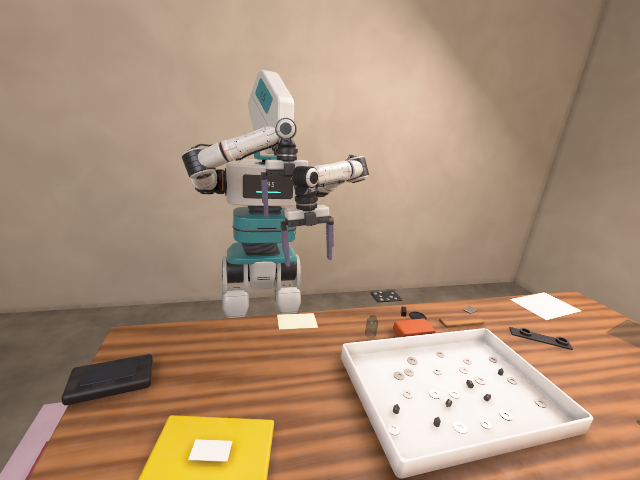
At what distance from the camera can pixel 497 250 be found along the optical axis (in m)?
3.29

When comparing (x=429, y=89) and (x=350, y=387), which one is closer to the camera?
(x=350, y=387)

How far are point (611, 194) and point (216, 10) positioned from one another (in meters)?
3.26

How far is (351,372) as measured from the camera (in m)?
0.92

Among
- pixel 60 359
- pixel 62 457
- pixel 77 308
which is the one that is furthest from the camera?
pixel 77 308

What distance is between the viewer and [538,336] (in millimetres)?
1200

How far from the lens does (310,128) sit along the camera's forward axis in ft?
7.78

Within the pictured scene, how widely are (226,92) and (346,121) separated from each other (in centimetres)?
87.9

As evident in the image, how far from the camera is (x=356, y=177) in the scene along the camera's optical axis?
3.708 ft

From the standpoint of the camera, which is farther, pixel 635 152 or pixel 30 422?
pixel 635 152

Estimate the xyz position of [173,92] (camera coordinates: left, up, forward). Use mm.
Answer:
(947, 954, 2066)

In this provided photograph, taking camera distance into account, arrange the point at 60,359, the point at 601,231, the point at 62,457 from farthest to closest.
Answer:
the point at 601,231 > the point at 60,359 > the point at 62,457

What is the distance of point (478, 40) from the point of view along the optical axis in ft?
8.09

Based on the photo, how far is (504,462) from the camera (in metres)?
0.73

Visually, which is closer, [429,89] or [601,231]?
[429,89]

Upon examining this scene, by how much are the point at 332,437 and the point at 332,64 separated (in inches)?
89.44

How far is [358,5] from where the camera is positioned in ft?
7.11

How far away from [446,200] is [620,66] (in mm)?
1641

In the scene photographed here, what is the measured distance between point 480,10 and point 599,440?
9.096 feet

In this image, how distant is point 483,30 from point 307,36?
1.39m

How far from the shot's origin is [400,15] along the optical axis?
88.84 inches

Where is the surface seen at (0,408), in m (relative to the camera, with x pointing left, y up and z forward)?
(1.584, -0.835, 1.584)

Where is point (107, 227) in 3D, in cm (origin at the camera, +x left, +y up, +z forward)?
(149.6, 8.8, 224.9)
